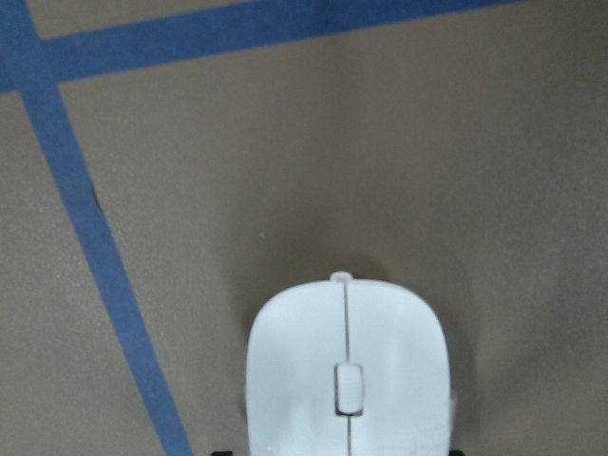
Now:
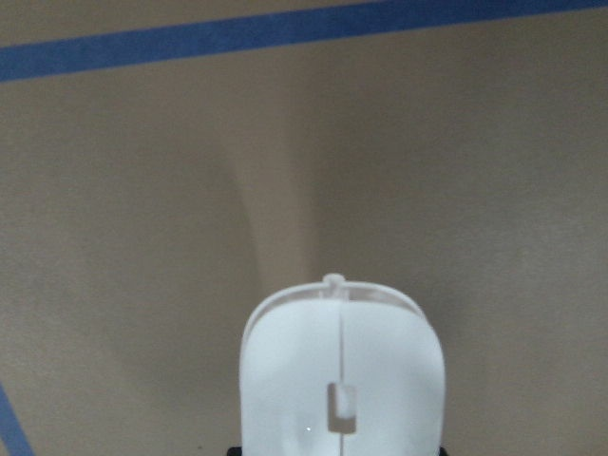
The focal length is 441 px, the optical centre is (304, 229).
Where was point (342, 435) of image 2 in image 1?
moved
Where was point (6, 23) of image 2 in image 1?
out of view
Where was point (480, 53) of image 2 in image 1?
out of view
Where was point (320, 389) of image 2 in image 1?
moved
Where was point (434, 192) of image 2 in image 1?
out of view
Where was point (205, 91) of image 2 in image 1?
[478, 57]
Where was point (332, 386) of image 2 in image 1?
moved
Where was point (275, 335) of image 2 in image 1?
moved
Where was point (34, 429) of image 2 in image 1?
out of view
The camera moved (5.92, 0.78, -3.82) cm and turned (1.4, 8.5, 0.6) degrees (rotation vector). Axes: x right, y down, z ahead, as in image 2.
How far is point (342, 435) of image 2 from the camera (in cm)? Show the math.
Match in image 1: it moved, so can't triangulate
Depth ≈ 12.5 cm
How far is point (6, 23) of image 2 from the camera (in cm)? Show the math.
Match in image 1: out of view, so can't triangulate
Depth ≈ 13.5 cm
